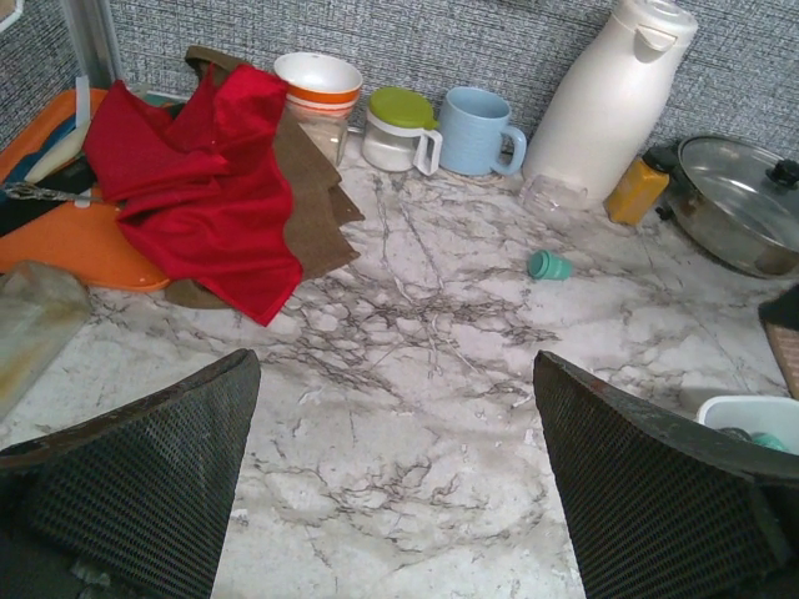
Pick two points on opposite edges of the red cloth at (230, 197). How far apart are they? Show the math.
True size: about 15.4 cm
Endpoints: (125, 206), (290, 192)
Size in the image = sqrt((290 - 125)^2 + (206 - 192)^2) = 166 px
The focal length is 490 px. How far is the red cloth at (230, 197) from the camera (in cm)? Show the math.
Depth = focal length * true size / size in the image = 490 * 15.4 / 166 = 45.5 cm
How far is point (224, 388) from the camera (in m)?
0.120
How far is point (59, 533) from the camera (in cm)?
6.4
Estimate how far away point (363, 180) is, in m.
0.634
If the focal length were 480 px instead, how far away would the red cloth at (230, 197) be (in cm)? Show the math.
Depth = focal length * true size / size in the image = 480 * 15.4 / 166 = 44.5 cm
